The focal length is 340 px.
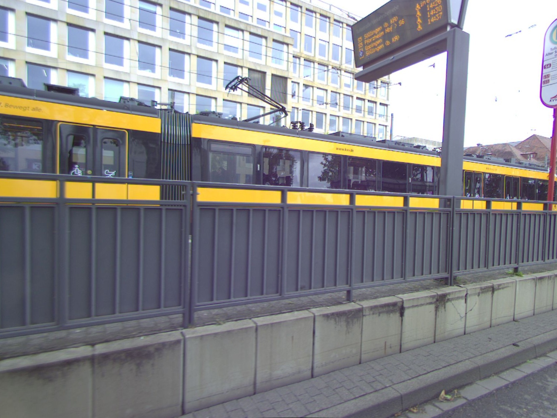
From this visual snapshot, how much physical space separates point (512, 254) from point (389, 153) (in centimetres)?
997

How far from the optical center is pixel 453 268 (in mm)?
3731

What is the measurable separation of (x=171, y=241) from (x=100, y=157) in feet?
26.5

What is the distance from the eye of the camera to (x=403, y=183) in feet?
46.8

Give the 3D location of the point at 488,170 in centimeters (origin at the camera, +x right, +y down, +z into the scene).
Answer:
(1093, -194, 1717)

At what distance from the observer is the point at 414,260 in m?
3.44

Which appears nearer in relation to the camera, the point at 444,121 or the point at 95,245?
the point at 95,245

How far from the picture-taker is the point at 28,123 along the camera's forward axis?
9853 millimetres

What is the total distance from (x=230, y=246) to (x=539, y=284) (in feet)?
14.4

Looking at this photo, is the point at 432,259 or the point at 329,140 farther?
the point at 329,140

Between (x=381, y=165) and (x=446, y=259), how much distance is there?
10.4 m

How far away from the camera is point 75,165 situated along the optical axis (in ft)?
28.9

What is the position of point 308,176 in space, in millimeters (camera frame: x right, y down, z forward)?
(1128, -1146, 12445)

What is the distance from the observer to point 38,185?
848cm

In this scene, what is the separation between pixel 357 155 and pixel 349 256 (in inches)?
420

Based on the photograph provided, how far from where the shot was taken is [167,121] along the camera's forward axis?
10.0 m

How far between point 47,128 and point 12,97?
89 centimetres

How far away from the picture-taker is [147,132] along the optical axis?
9617mm

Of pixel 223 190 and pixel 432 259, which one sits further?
pixel 223 190

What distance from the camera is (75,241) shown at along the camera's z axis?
205 centimetres

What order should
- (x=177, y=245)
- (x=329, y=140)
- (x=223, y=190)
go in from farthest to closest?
(x=329, y=140)
(x=223, y=190)
(x=177, y=245)

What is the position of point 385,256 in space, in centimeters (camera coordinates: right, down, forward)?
(105, 45, 327)

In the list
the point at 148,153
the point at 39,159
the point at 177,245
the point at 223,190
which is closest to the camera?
the point at 177,245
